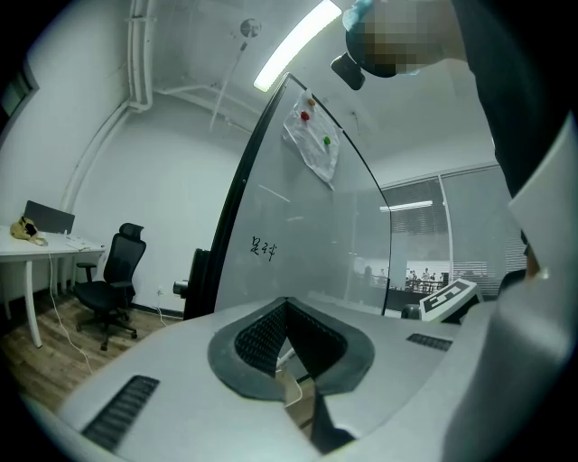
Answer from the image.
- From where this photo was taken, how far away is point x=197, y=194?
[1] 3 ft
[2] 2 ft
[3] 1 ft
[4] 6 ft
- [4]
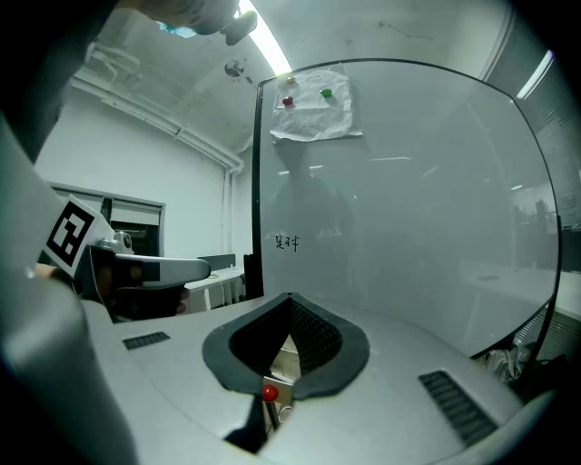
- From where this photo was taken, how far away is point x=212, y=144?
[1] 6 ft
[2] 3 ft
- [1]
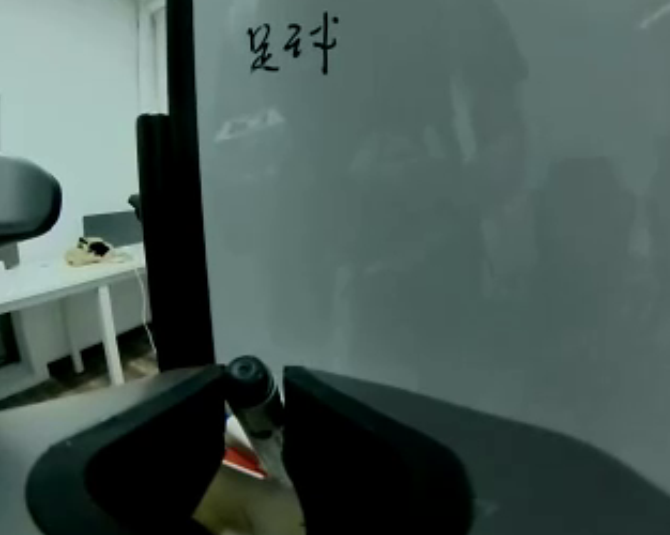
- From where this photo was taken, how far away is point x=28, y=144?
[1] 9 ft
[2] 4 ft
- [2]
